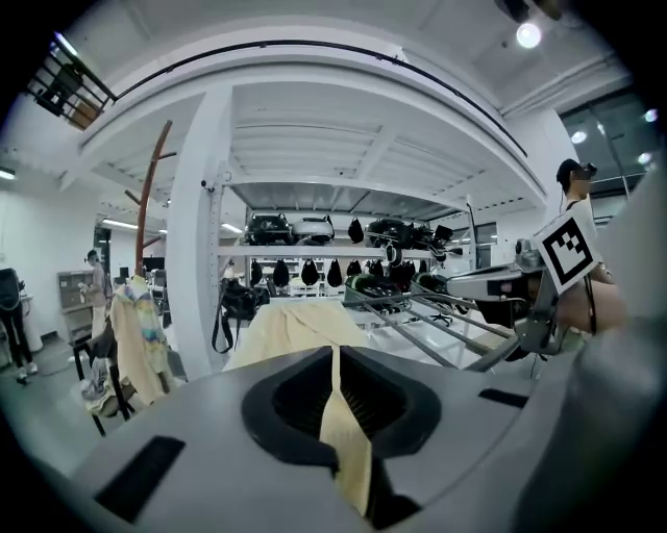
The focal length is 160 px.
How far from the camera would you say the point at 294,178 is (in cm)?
84.1

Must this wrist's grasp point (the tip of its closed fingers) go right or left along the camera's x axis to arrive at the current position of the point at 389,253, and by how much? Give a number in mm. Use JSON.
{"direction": "right", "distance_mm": 329}

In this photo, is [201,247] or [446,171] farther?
[446,171]

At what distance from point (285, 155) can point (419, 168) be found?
6.929 feet

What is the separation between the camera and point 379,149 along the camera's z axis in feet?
5.266

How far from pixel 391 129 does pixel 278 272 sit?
6.186ft

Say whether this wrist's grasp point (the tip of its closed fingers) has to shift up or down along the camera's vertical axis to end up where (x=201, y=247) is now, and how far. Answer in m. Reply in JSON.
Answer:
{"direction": "up", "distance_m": 0.165}

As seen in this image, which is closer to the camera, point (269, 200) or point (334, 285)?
point (269, 200)

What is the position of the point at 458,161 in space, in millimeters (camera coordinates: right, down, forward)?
(1890, -1632, 1783)

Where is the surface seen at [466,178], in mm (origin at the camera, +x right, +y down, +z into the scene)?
(2388, -1628, 2146)

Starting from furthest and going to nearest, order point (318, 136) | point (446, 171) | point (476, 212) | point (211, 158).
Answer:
point (476, 212), point (446, 171), point (318, 136), point (211, 158)

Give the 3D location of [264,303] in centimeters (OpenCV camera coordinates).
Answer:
(-43.1, 21.9, 90.4)

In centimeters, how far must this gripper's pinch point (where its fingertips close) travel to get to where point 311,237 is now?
86.9

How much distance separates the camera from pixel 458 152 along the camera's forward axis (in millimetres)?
1594

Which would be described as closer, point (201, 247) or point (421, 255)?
point (201, 247)

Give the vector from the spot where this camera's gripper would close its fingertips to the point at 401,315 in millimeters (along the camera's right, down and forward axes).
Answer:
(442, 272, 882)

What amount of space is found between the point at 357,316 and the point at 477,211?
508.4 centimetres

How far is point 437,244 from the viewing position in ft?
3.571

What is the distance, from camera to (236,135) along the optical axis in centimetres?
140.0

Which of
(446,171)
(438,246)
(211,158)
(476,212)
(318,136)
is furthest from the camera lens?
(476,212)

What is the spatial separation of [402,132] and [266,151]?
5.925 ft

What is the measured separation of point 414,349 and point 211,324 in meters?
1.487

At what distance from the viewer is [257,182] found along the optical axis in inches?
31.94

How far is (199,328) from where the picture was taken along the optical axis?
670mm

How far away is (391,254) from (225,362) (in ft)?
4.139

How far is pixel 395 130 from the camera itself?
4.189ft

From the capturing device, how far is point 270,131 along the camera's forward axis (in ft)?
4.756
